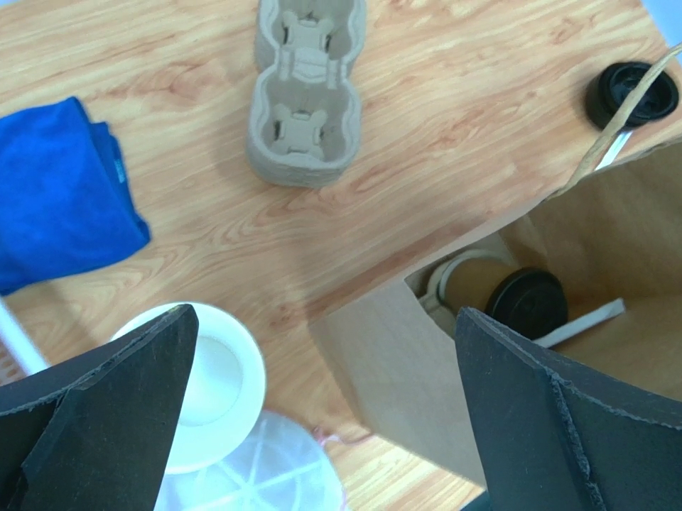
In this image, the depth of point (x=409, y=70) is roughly 0.58 m.
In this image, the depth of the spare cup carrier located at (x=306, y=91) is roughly 0.46 m.
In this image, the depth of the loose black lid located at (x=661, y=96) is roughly 0.59 m.
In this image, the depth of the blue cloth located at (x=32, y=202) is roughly 0.42 m.
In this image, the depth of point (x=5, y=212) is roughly 0.41 m.
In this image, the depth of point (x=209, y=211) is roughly 0.49 m.
